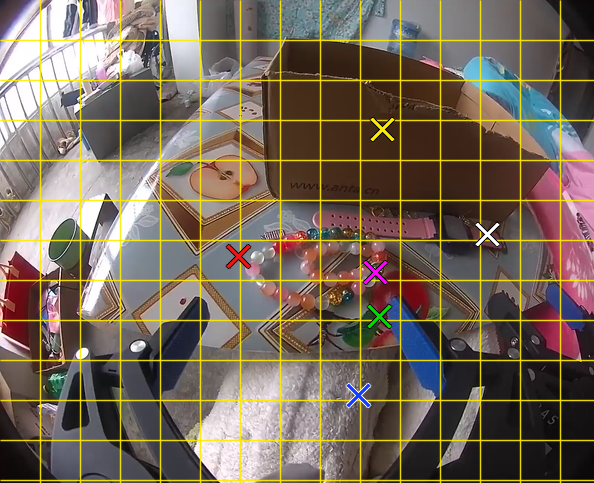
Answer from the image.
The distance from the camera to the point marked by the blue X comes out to five inches.
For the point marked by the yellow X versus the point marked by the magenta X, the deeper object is the point marked by the magenta X.
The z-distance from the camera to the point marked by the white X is seven inches.
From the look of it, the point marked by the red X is seven inches from the camera.
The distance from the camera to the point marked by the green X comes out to six inches.
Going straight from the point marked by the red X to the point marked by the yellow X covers five inches.
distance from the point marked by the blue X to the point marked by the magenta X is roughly four inches
